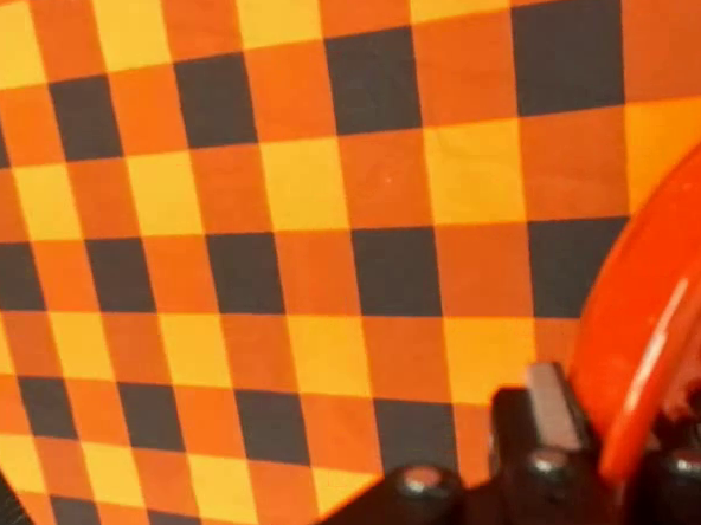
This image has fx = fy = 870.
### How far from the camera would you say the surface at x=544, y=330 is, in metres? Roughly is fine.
The depth is 0.36 m.

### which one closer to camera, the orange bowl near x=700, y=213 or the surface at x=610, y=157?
The orange bowl near x=700, y=213.

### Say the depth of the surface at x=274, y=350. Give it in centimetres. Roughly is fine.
Maybe 44 cm.

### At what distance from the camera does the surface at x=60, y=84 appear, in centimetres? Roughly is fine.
Estimated at 46 cm.

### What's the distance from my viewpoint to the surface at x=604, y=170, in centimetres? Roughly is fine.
It's roughly 33 cm from the lens.

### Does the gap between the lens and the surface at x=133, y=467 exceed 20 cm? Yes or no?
Yes

